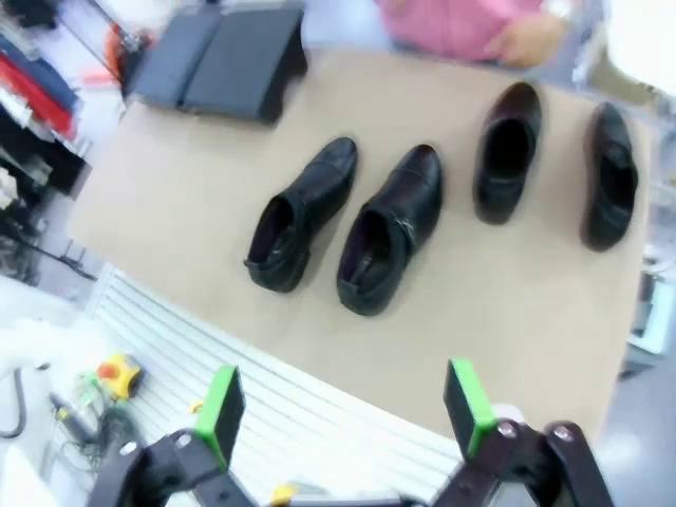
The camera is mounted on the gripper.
Depth of the spot at pixel (165, 327) from the viewer?
Looks like 80.1 cm.

What's the depth to the spot at pixel (558, 119)?
Maybe 53.8 cm.

Work out how far the spot at pixel (284, 238) is from the camera's viewpoint.
Estimated at 54.7 cm.

What's the distance to the spot at pixel (150, 153) from the camera position?
It's roughly 79.1 cm from the lens.

Is the separation between the spot at pixel (413, 376) and the camera under 100 cm? True or false?
true

Out of the spot at pixel (444, 96) and the spot at pixel (199, 29), which one is the farther away?
The spot at pixel (199, 29) is farther.

Give an estimate of the distance between the spot at pixel (444, 96) and the spot at pixel (150, 153).
Best guess: 64.4 cm.

